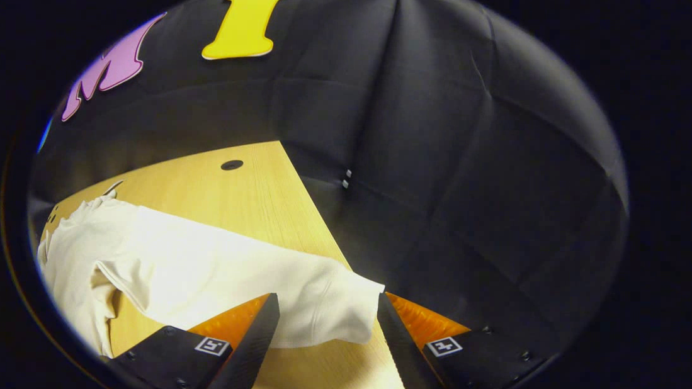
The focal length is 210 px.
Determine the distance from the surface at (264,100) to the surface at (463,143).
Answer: approx. 495 mm
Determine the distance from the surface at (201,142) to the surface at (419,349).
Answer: approx. 646 mm
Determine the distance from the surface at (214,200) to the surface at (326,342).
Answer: approx. 306 mm
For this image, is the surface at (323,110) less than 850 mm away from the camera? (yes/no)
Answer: yes
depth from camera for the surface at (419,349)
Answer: approx. 61 mm
